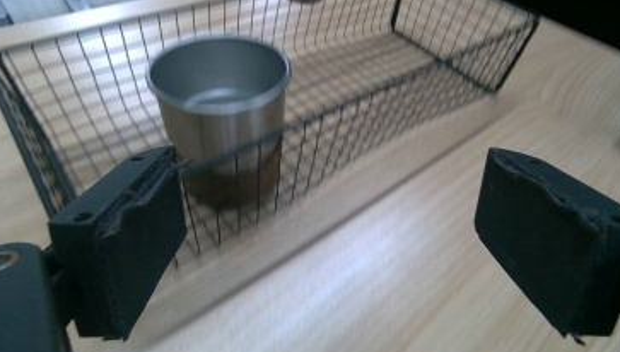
More than 0.5 m between the camera and pixel (228, 192)? (yes/no)
No.

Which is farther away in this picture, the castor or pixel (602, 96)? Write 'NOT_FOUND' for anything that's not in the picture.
NOT_FOUND

From this vantage point, how far off is pixel (376, 219)? [metres] Round it. Leave out the unit.
0.25

